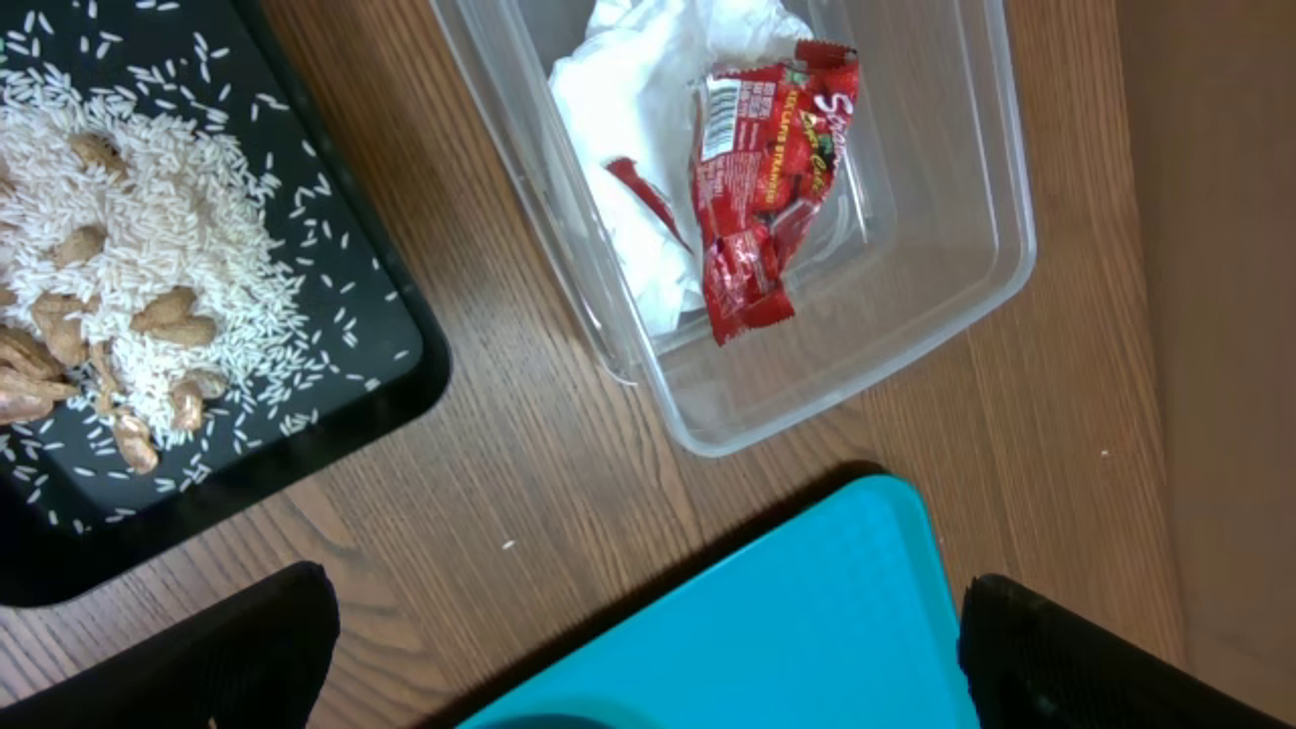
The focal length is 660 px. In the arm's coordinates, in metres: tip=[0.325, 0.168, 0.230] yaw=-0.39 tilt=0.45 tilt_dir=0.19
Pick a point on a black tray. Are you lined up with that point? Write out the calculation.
Black tray: pixel (124, 517)
Where the gripper would land: (462, 336)
Gap right in the picture: about -0.142 m
Gap up in the picture: about -0.069 m
Picture right, in the arm's axes = (cos(yaw), sin(yaw)) = (cos(-0.39), sin(-0.39)) = (0.925, -0.380)
Picture up, in the arm's axes = (-sin(yaw), cos(yaw)) = (0.380, 0.925)
Move = gap right * picture right + gap up * picture up = -0.142 * (0.925, -0.380) + (-0.069) * (0.380, 0.925) = (-0.158, -0.010) m
New position = tip + move = (0.325, 0.168) + (-0.158, -0.010) = (0.167, 0.158) m
Length of the move = sqrt((-0.158)^2 + (-0.010)^2) = 0.158 m
Lined up (within 0.02 m)? 0.158 >= 0.02, so no
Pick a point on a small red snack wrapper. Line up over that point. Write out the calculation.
Small red snack wrapper: pixel (776, 110)
Where the gripper would land: (462, 336)
Gap right in the picture: about 0.120 m
Gap up in the picture: about 0.099 m
Picture right, in the arm's axes = (cos(yaw), sin(yaw)) = (cos(-0.39), sin(-0.39)) = (0.925, -0.380)
Picture up, in the arm's axes = (-sin(yaw), cos(yaw)) = (0.380, 0.925)
Move = gap right * picture right + gap up * picture up = 0.120 * (0.925, -0.380) + 0.099 * (0.380, 0.925) = (0.149, 0.046) m
New position = tip + move = (0.325, 0.168) + (0.149, 0.046) = (0.474, 0.214) m
Length of the move = sqrt(0.149^2 + 0.046^2) = 0.156 m
Already lined up (within 0.02 m)? 0.156 >= 0.02, so no
